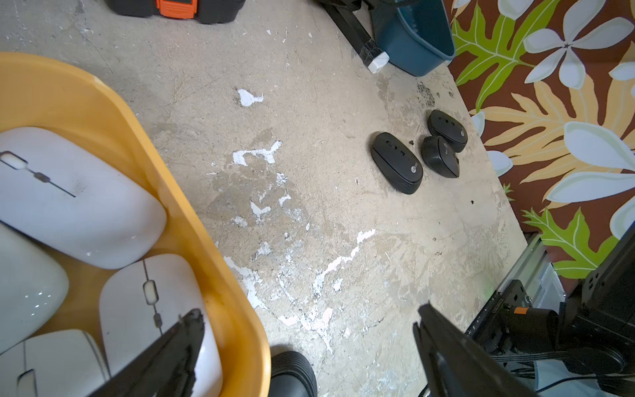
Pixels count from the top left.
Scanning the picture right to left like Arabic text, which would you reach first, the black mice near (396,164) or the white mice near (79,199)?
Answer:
the black mice
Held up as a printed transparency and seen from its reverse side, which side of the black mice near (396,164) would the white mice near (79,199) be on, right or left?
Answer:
right
